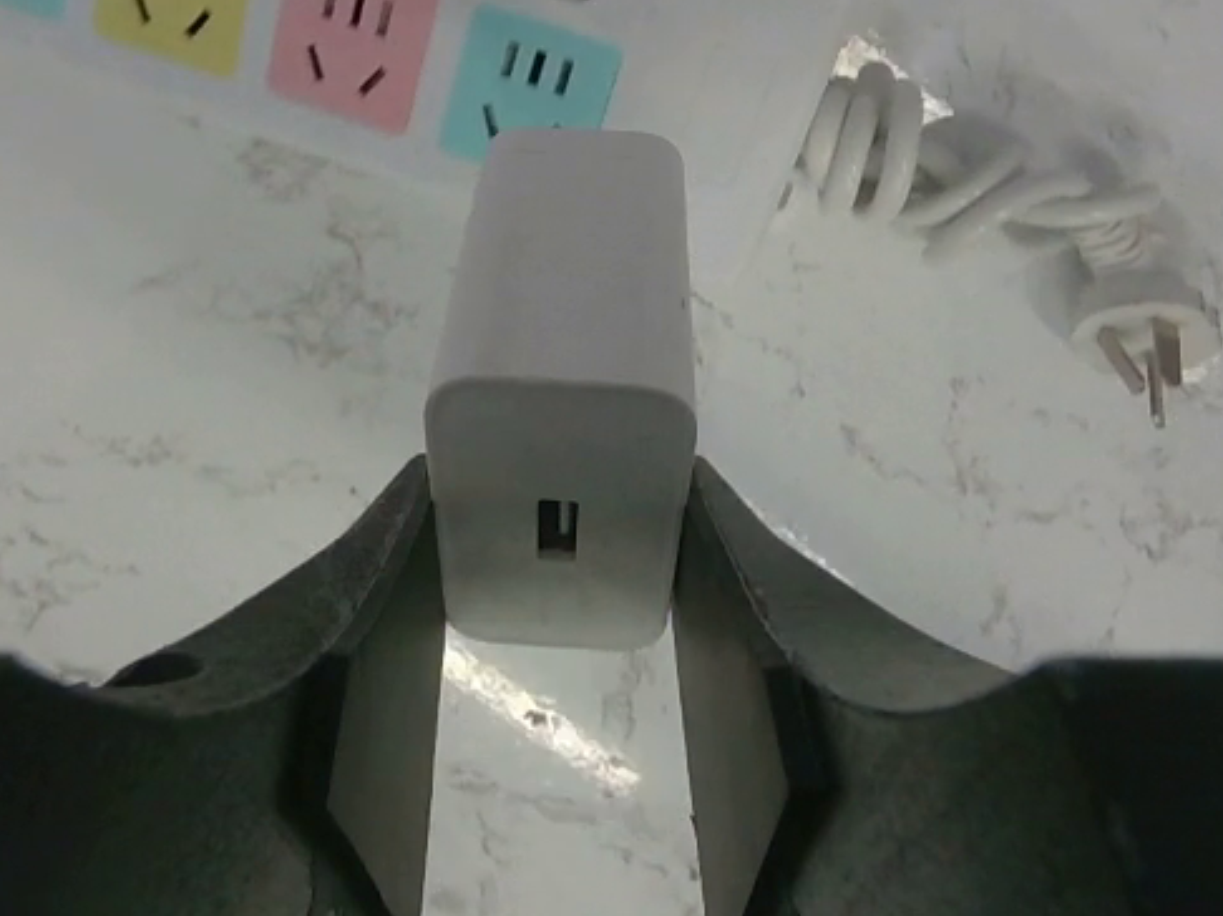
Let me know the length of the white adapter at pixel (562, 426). 73 mm.
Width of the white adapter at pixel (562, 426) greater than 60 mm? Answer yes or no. No.
